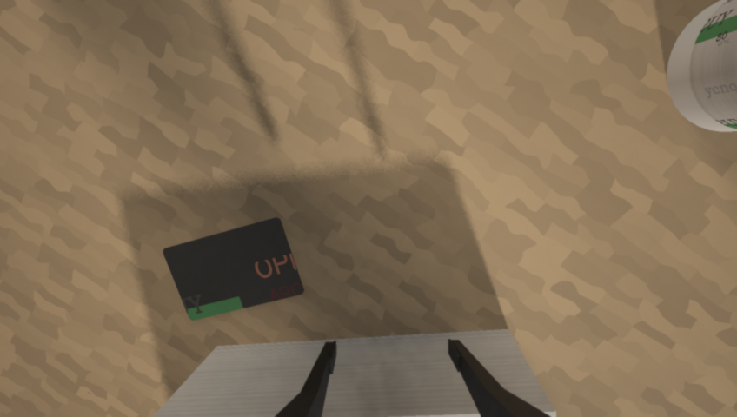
How much more distant than pixel (516, 5) is the card near (234, 269) (mm)? Reply in plain English.
The extra depth of the card near (234, 269) over pixel (516, 5) is 44 mm.

Tell me the distance between the card near (234, 269) and pixel (631, 343). Give it in mm. Reply in plain English.
The vector from the card near (234, 269) to pixel (631, 343) has a length of 257 mm.

Find which of pixel (249, 385) and pixel (13, 176) lies farther from the camera. Reply in plain English.
Between pixel (249, 385) and pixel (13, 176), the one lying at greater depth is pixel (13, 176).

Need depth of pixel (375, 221) from the camera. Give it in mm. Reply in plain English.
From where the picture was taken, pixel (375, 221) is about 216 mm away.

